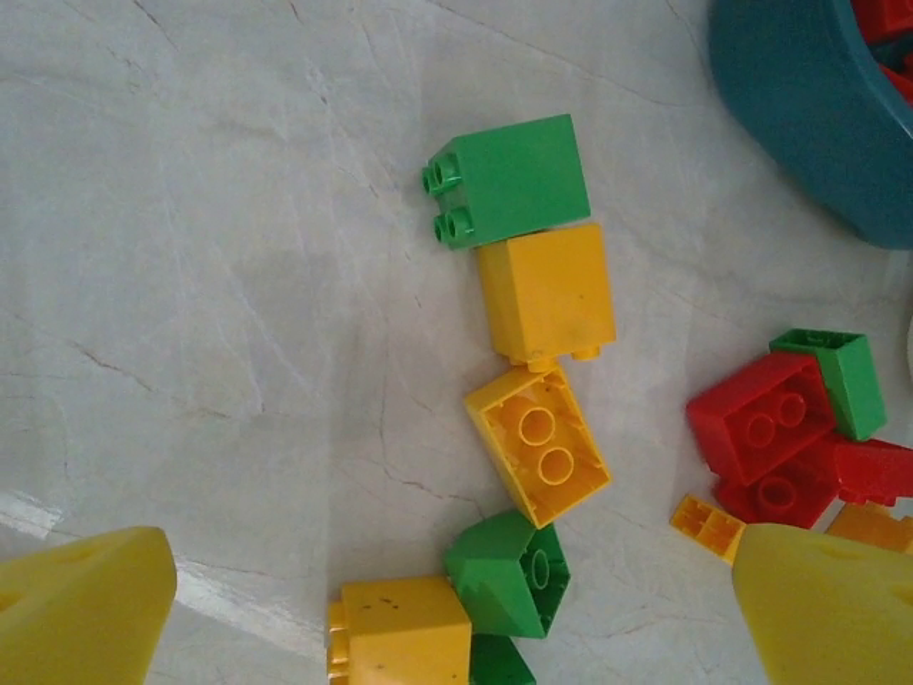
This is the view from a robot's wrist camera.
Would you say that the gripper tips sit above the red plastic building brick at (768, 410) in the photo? no
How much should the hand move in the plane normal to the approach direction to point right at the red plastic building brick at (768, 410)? right by 123mm, down by 44mm
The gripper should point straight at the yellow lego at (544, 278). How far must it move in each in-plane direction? right by 29mm, up by 15mm
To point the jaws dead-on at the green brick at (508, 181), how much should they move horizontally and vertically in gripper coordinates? right by 17mm, up by 43mm
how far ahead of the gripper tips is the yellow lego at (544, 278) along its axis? 94mm
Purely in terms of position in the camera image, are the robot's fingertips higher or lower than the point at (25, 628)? higher
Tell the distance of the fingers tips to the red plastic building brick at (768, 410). 172mm
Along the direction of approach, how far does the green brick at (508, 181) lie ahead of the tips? 101mm
